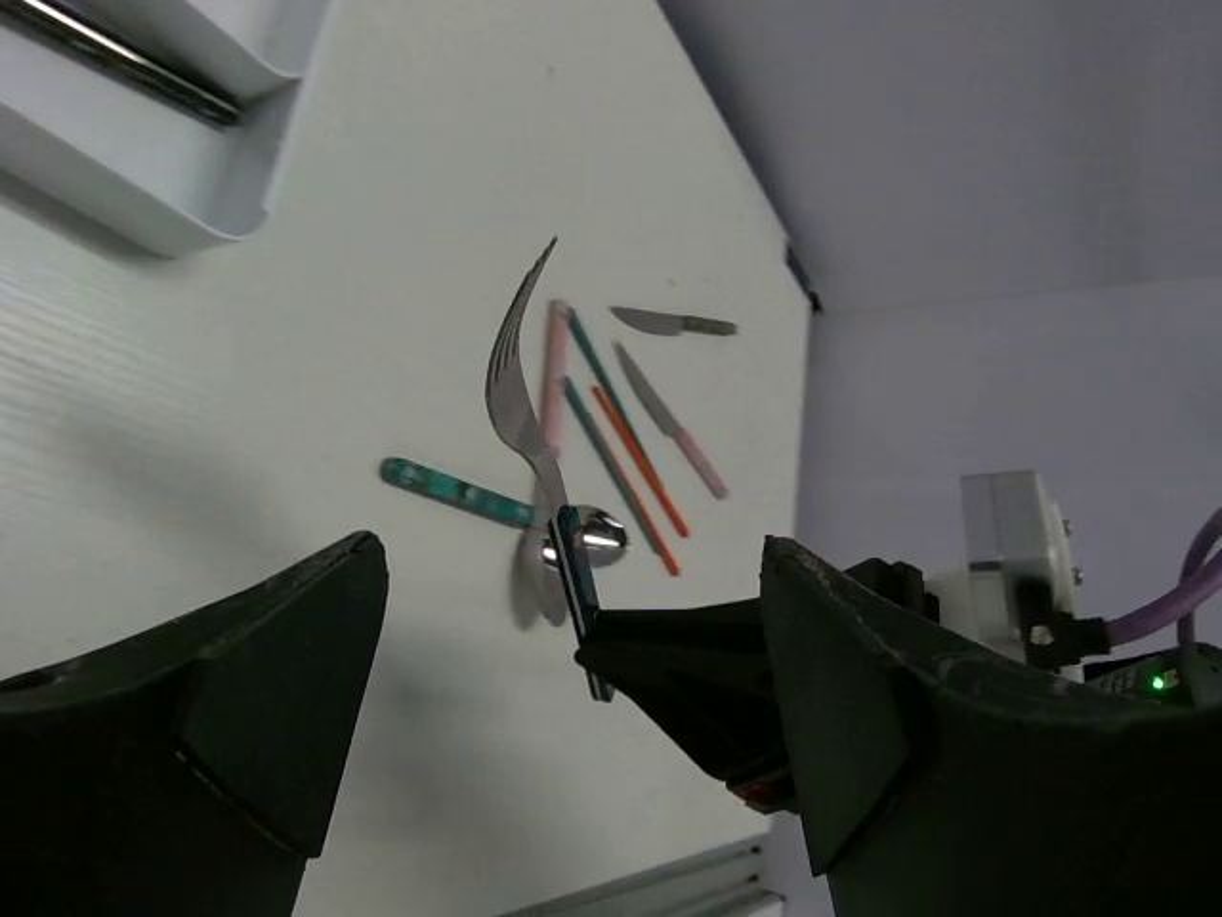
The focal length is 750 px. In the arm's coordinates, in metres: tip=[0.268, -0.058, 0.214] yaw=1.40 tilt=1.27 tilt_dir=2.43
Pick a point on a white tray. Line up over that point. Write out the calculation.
White tray: pixel (184, 186)
Spot straight below the gripper: (74, 536)
Offset right in the picture ~ 0.028 m
Offset up in the picture ~ 0.134 m
Picture right, in the arm's axes = (cos(yaw), sin(yaw)) = (cos(1.40), sin(1.40)) = (0.170, 0.985)
Picture up, in the arm's axes = (-sin(yaw), cos(yaw)) = (-0.985, 0.170)
Move = offset right * picture right + offset up * picture up = 0.028 * (0.170, 0.985) + 0.134 * (-0.985, 0.170) = (-0.127, 0.050) m
New position = tip + move = (0.268, -0.058) + (-0.127, 0.050) = (0.141, -0.008) m
Distance to move = sqrt((-0.127)**2 + 0.050**2) = 0.136 m
Lined up before the move (within 0.02 m)? 0.136 >= 0.02, so no
